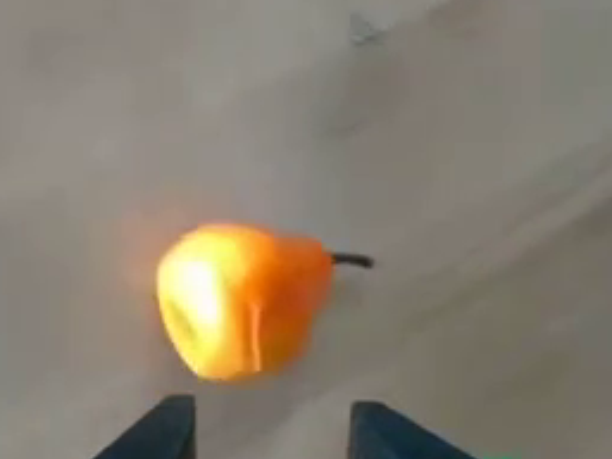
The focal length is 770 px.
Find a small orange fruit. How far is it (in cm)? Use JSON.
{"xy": [241, 303], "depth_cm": 14.0}
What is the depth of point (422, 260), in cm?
18.6
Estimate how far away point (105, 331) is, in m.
0.161
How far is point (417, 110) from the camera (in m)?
0.180
